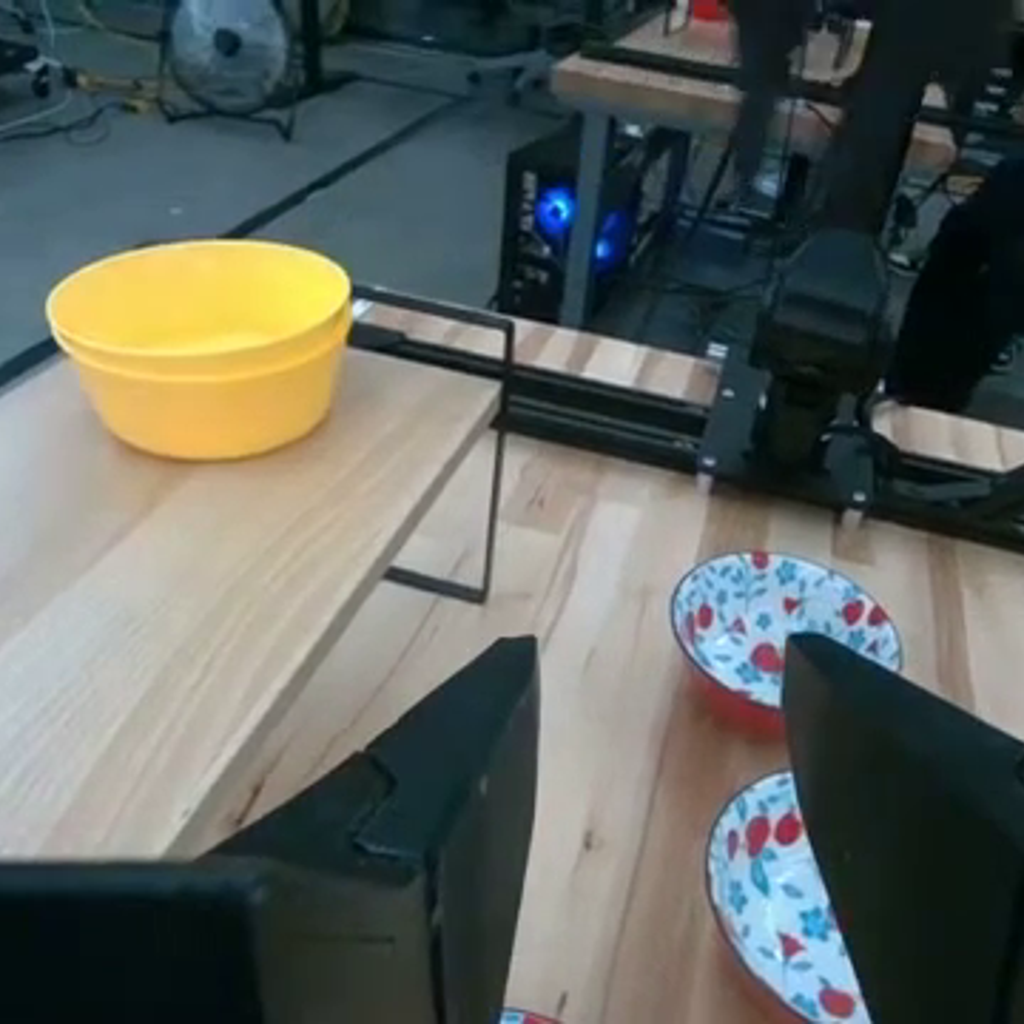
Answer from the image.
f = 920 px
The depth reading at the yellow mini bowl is forty centimetres.
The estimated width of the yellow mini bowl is ten centimetres.
